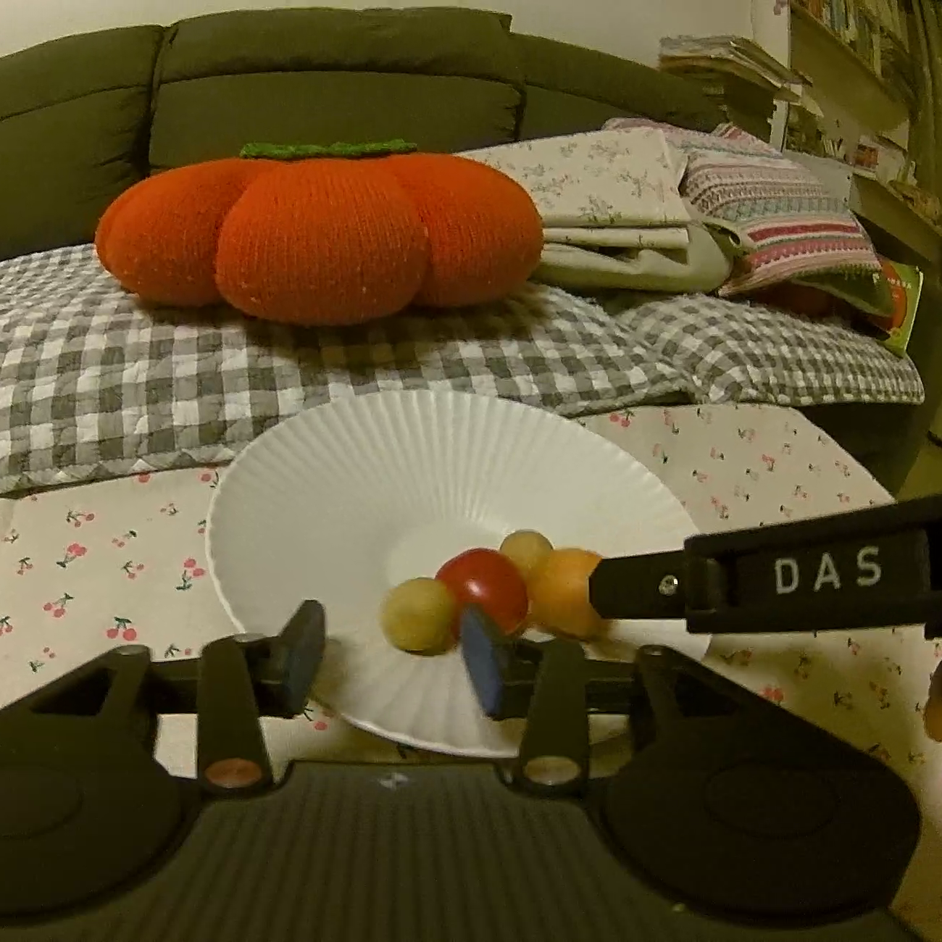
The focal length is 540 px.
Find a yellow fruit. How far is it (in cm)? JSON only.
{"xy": [419, 617], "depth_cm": 18.4}
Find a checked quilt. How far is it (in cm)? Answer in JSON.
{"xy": [110, 392], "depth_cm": 28.0}
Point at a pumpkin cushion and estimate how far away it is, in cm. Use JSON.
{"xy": [320, 232], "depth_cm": 27.2}
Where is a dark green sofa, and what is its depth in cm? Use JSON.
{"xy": [327, 95], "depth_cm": 63.6}
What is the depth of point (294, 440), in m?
0.251
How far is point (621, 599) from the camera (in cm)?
14.0
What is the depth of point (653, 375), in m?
0.350
